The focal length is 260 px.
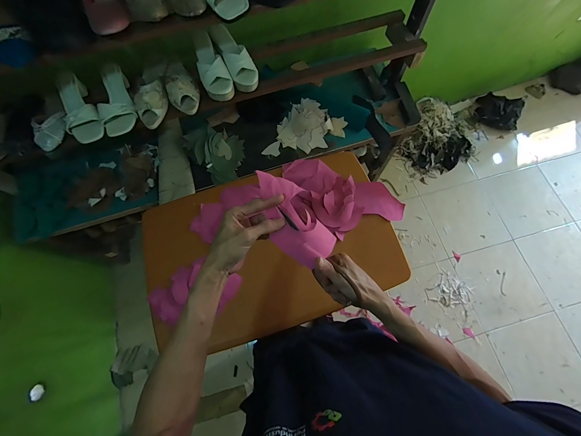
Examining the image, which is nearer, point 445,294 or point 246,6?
point 246,6

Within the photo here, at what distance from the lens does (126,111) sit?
0.728m

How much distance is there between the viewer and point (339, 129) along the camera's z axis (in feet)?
3.377

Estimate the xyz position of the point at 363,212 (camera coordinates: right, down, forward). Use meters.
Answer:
(0.228, -0.016, 0.816)

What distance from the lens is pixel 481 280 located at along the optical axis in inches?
54.84

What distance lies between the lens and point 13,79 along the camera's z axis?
31.28 inches

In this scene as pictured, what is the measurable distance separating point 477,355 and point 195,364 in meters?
1.494

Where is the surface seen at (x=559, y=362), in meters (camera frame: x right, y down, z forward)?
(1.310, 0.700, 1.280)

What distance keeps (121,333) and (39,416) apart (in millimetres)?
476

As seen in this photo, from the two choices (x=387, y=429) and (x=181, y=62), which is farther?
(x=181, y=62)

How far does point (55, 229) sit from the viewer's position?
3.034 ft

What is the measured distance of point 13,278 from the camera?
0.878 metres

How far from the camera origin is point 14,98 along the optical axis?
768mm

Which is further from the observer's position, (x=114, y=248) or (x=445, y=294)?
(x=445, y=294)

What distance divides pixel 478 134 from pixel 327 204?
1451 millimetres

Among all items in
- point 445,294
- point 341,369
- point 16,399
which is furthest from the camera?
point 445,294

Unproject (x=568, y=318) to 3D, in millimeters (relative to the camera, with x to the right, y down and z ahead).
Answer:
(1405, 507, 1329)

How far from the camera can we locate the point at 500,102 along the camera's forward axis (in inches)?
63.06

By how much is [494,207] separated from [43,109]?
203.9 cm

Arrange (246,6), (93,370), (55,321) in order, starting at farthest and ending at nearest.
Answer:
(93,370) > (55,321) > (246,6)

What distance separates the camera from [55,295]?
1026mm

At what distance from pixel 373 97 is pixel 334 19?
1.105 ft

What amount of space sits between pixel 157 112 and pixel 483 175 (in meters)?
1.739
